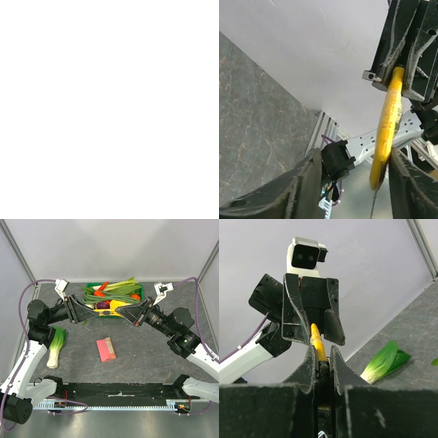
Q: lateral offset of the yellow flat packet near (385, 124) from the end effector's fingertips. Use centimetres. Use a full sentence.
The left/right displacement of the yellow flat packet near (385, 124) relative to the tool tip is 1.9 cm right.

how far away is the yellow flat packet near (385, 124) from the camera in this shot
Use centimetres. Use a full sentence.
In camera coordinates, the yellow flat packet near (385, 124) has a depth of 14.6 cm.

